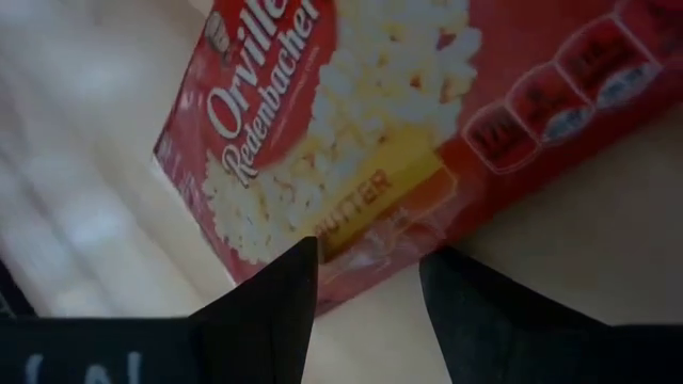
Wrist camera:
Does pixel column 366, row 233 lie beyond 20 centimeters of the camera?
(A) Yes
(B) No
B
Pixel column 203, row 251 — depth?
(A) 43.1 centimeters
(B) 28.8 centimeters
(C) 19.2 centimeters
C
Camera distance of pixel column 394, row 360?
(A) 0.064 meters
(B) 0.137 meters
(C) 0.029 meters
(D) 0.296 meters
B
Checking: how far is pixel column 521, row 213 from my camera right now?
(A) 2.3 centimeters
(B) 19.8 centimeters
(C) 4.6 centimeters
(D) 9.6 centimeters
D
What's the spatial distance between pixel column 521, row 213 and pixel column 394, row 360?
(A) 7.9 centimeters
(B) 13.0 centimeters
A
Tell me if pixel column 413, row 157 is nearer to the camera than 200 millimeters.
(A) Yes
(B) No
A
